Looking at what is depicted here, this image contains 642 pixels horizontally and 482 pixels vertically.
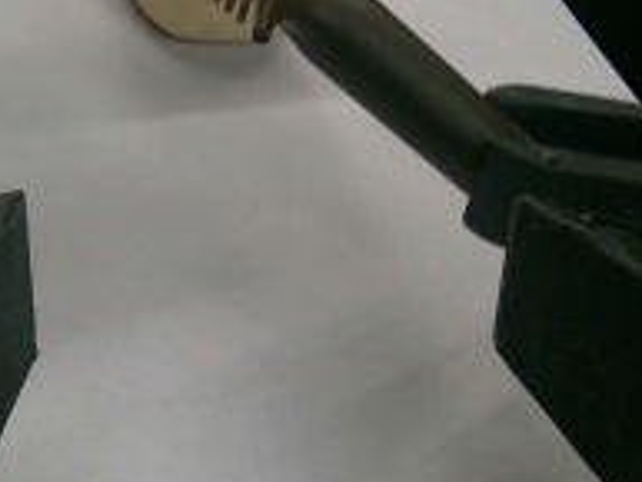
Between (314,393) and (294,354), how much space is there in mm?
14

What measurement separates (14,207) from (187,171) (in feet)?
0.476

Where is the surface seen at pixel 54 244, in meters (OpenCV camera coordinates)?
(-0.074, 0.001, 0.191)

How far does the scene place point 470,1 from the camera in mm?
460

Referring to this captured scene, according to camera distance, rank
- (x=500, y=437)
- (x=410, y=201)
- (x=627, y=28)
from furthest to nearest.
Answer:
(x=627, y=28) > (x=410, y=201) > (x=500, y=437)

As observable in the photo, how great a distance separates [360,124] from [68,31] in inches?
5.27

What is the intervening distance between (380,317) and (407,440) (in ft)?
0.144

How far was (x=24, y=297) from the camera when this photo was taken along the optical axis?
0.316 feet

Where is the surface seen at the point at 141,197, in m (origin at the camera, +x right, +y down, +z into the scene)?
(-0.056, -0.014, 0.220)

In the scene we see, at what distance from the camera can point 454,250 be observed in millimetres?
316

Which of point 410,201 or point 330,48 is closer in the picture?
point 330,48

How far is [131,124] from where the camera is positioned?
0.231 meters

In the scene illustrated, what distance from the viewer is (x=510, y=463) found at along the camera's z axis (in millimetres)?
272

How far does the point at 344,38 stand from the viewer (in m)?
0.148

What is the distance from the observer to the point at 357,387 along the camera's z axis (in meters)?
0.241

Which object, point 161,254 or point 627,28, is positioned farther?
point 627,28

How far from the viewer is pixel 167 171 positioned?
0.232 m

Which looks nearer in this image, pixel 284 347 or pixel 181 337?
pixel 181 337

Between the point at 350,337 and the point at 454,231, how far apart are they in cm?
9.3

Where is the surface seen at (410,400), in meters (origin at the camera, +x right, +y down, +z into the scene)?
(0.029, 0.054, 0.254)

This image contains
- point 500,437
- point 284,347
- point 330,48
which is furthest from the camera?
point 500,437

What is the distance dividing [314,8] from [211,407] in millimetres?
112

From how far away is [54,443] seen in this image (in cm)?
16.6
